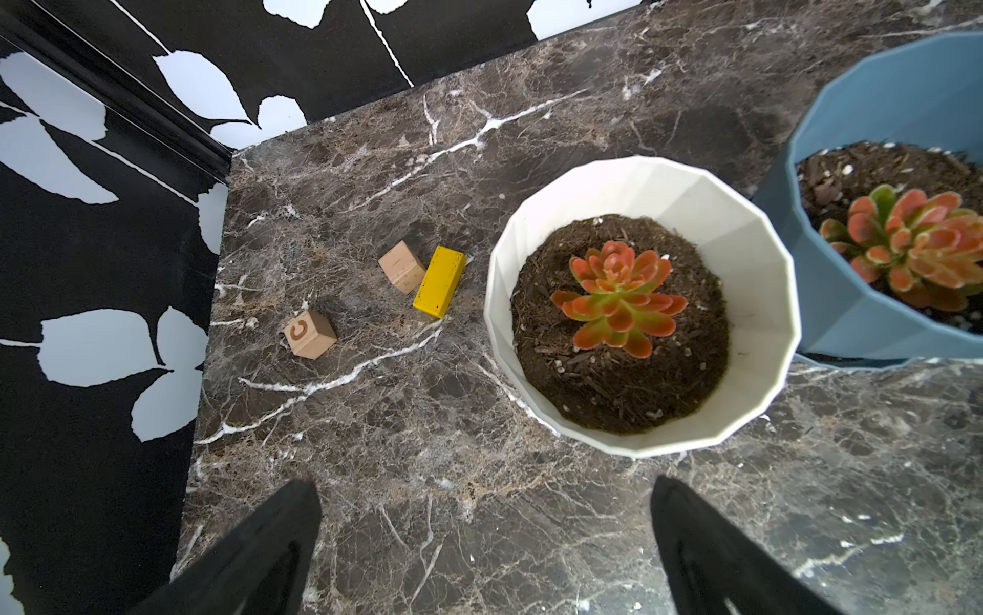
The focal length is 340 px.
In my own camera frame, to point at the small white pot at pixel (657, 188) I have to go up.
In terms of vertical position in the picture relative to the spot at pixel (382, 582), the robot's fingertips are further up.
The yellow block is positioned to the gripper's left.
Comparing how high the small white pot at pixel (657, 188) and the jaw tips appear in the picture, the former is higher.
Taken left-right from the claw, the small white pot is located 4 in to the right.
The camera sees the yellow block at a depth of 12 in.
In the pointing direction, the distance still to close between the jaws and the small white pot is 5 in.
